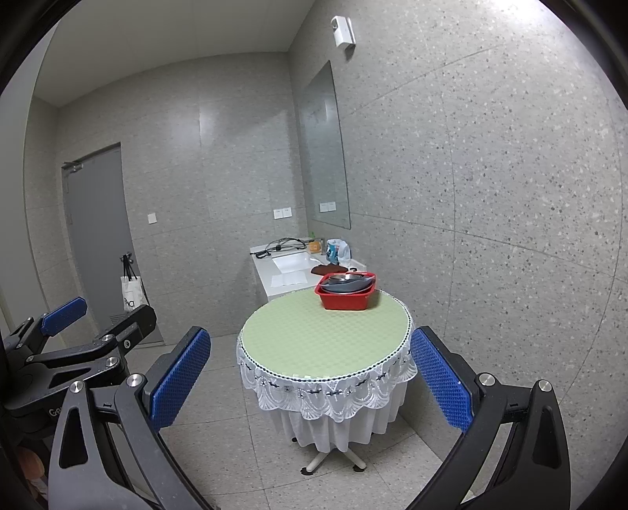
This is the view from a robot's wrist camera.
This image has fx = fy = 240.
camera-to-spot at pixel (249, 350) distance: 0.68 m.
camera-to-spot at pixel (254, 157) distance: 2.08 m.
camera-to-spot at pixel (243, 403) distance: 1.44 m.
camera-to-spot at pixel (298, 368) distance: 0.59 m.
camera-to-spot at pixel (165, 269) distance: 2.06 m.
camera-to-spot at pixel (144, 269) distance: 2.00 m.
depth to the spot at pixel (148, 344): 2.17 m.
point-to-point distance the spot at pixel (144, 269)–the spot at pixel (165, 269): 0.25 m.
